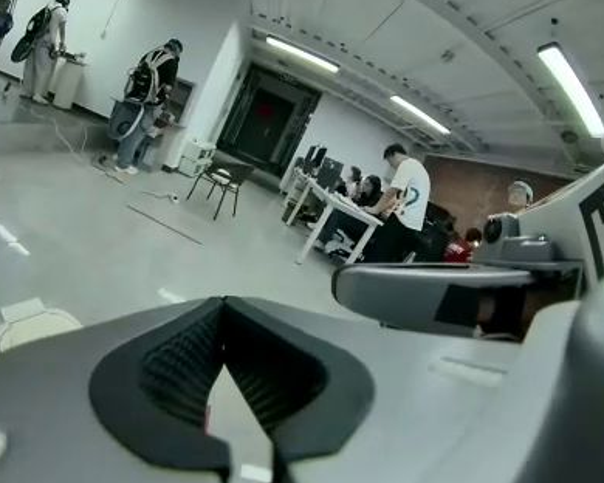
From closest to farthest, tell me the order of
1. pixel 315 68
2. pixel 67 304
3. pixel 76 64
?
1. pixel 67 304
2. pixel 76 64
3. pixel 315 68

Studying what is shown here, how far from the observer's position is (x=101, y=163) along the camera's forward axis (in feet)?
5.83

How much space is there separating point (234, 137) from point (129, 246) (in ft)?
12.11

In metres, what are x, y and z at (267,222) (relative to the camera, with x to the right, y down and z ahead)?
(-0.454, -0.251, 3.122)

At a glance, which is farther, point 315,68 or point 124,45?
point 315,68

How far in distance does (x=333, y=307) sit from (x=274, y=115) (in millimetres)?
3732

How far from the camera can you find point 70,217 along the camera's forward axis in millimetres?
1003

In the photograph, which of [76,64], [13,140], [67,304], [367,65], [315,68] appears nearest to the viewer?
[67,304]

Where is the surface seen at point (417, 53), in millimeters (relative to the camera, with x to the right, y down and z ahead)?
(1678, -2248, 2458)

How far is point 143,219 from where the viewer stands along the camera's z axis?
1.52 meters

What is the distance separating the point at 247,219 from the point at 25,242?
2.27 meters

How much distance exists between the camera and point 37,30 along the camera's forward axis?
0.81 m

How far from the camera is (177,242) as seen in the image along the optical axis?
1572 mm

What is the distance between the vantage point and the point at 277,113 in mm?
4168

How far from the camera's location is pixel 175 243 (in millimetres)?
1539

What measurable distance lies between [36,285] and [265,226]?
245.7 centimetres

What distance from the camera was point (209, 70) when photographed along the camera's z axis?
2285mm

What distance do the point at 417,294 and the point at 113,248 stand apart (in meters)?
1.50

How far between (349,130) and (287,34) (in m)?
2.24

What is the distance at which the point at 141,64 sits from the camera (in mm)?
1461

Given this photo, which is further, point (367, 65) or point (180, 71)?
point (367, 65)

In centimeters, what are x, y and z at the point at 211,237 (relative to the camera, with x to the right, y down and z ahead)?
(-76.7, -1.4, 192.6)

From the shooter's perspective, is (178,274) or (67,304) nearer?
(67,304)
